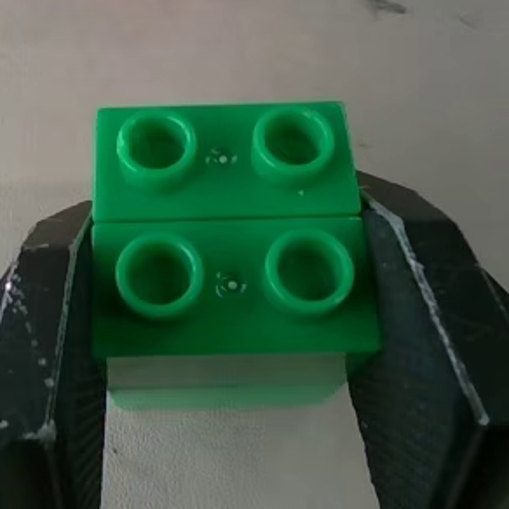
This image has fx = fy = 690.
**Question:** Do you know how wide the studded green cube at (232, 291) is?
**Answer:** roughly 3.2 centimeters

